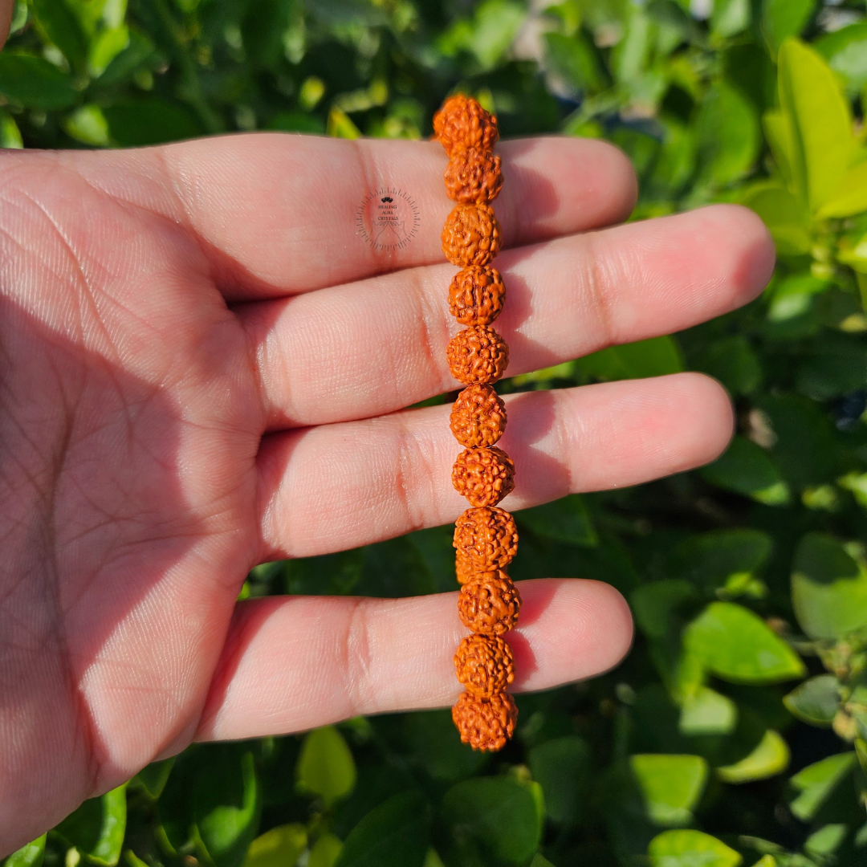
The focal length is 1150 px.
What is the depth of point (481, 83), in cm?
19.0
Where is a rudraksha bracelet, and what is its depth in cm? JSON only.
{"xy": [480, 426], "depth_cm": 16.0}
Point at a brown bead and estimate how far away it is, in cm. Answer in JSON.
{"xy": [465, 125], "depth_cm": 16.5}
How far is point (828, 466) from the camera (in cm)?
17.4
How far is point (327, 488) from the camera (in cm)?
16.7
